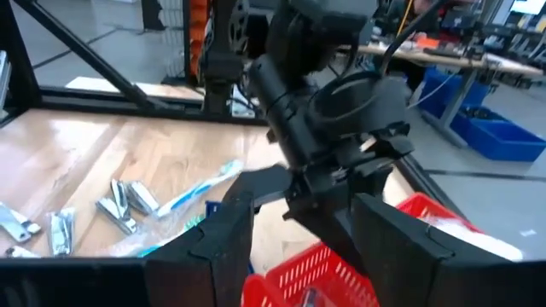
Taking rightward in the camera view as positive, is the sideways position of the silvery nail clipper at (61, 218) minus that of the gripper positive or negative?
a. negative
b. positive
a
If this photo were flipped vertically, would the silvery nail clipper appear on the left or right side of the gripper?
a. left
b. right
a
